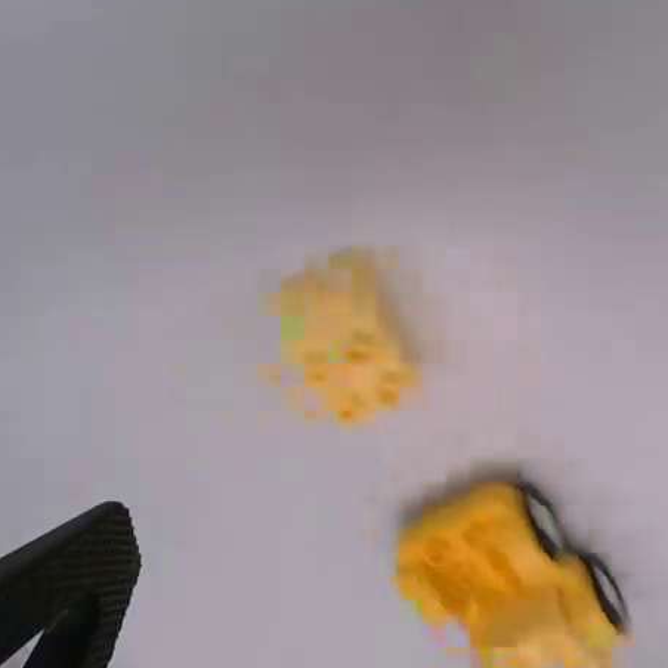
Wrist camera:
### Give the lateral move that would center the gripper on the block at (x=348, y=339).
Left 20 mm

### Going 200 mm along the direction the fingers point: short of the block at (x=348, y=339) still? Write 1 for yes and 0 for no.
0

